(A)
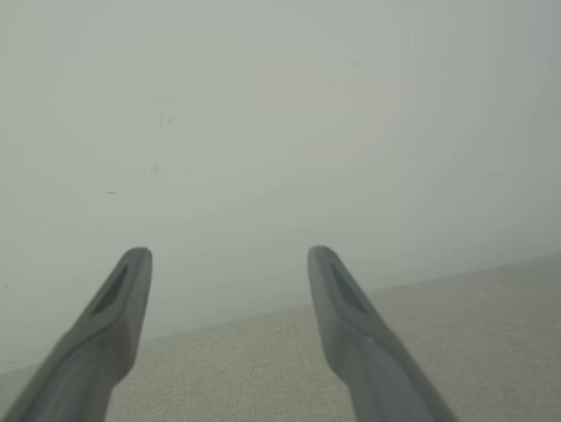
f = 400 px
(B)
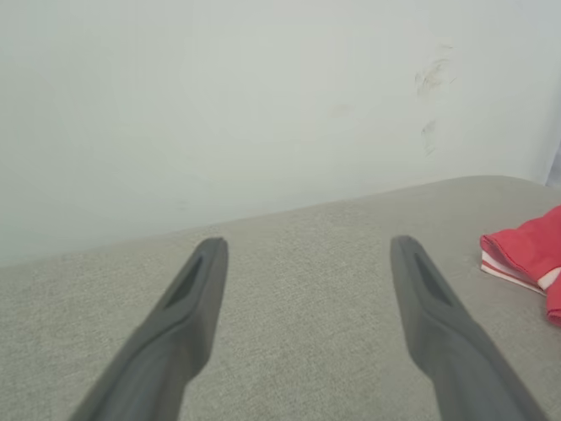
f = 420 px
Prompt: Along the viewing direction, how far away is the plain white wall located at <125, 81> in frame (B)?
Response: ~51.0 cm

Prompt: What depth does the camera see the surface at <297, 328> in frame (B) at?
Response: ~27.7 cm

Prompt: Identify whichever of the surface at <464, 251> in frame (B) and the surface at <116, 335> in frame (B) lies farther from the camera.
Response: the surface at <464, 251> in frame (B)

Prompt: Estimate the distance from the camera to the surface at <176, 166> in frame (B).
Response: ~57.8 cm

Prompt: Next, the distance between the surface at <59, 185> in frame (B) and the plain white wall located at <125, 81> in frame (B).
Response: ~14.8 cm

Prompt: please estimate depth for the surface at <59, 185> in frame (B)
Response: ~52.4 cm

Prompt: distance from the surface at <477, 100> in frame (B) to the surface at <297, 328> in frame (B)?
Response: ~70.8 cm

